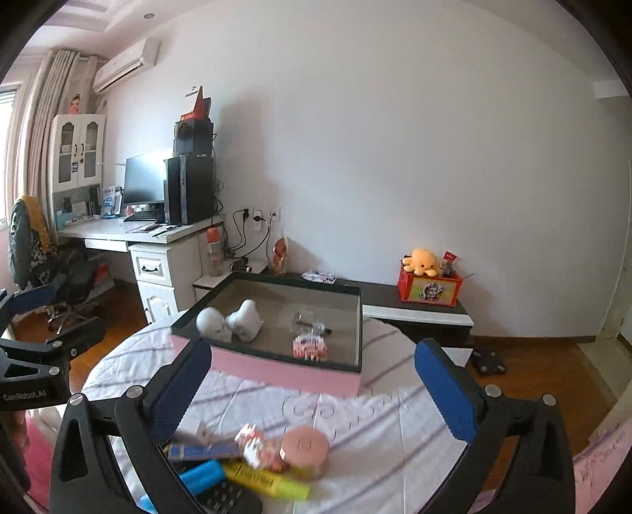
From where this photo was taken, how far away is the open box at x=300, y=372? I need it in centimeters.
roughly 28.5 centimeters

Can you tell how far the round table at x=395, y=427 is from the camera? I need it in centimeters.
roughly 23.6 centimeters

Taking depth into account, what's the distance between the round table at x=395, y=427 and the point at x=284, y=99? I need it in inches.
roughly 58.1 inches

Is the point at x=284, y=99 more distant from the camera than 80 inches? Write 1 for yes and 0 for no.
0

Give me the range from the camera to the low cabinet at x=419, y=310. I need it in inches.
roughly 43.7 inches

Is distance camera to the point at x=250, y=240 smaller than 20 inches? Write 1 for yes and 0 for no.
0

